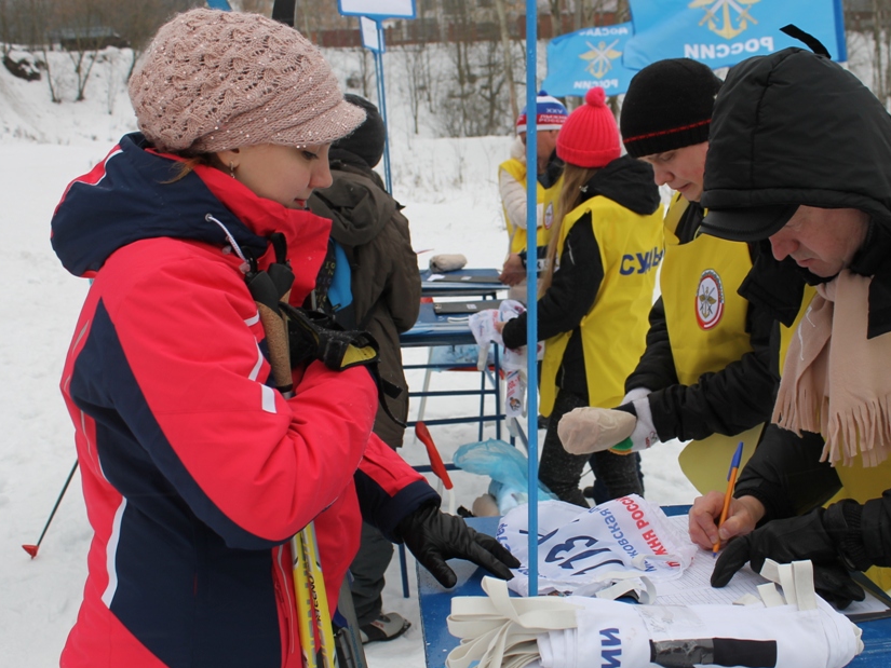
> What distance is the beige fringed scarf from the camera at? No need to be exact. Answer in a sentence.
The depth is 4 feet.
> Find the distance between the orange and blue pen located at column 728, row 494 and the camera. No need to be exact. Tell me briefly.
Close to 5 feet.
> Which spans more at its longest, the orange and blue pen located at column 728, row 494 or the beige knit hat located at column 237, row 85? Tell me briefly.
The beige knit hat.
